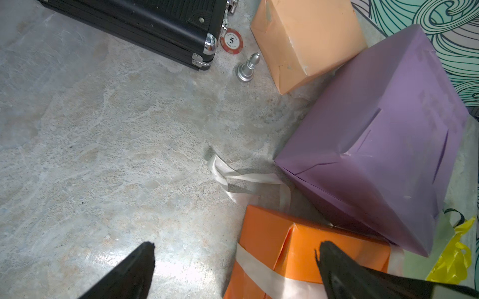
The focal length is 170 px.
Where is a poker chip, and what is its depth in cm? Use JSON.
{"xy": [231, 41], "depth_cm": 27.4}
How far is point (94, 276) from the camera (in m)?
0.190
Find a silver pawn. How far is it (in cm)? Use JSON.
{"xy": [247, 68], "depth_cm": 25.3}
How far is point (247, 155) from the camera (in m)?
0.267
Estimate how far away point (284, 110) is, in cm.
29.8
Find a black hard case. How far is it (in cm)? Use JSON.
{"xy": [145, 23], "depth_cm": 18.4}
